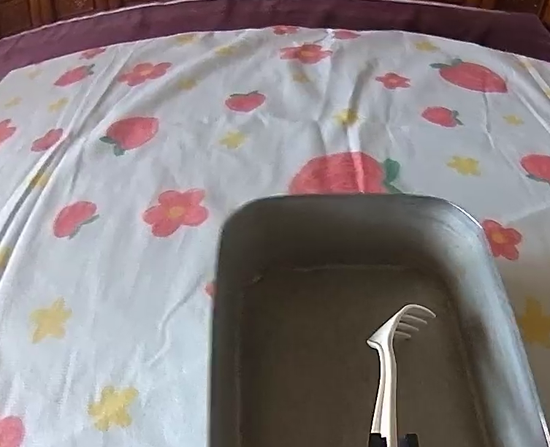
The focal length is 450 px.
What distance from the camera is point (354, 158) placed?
326mm

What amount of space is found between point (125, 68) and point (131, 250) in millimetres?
292

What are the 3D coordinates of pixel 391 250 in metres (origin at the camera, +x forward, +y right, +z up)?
(0.233, 0.061, -0.014)

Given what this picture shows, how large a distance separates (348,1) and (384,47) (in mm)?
565

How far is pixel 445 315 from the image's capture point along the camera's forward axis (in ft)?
0.732

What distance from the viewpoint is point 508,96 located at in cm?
41.2

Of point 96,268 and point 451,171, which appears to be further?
point 451,171

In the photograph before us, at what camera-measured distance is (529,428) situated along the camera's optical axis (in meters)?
0.136

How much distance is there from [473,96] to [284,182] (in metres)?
0.229

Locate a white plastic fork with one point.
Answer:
[388, 386]

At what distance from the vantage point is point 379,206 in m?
0.217

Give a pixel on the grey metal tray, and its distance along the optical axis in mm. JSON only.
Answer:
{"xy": [247, 350], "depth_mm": 215}

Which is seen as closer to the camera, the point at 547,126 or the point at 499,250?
the point at 499,250

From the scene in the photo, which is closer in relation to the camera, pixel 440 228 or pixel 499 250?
pixel 440 228

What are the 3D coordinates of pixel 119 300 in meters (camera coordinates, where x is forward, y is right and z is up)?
(0.248, -0.091, -0.039)

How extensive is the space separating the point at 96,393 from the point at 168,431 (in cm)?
4.7

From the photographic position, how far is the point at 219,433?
0.149m

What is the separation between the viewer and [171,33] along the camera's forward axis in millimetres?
846

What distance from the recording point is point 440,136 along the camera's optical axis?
0.350 m
